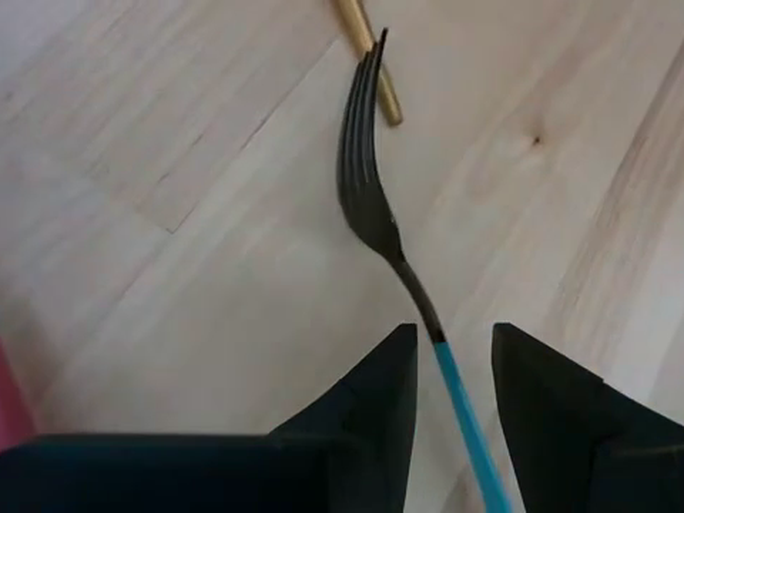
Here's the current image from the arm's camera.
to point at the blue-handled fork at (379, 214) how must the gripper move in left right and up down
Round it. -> Left 1 inch and up 1 inch
